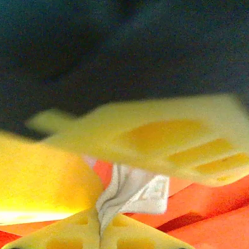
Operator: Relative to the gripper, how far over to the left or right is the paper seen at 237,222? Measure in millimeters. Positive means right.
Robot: +73
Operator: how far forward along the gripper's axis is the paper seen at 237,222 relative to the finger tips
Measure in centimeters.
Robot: 3
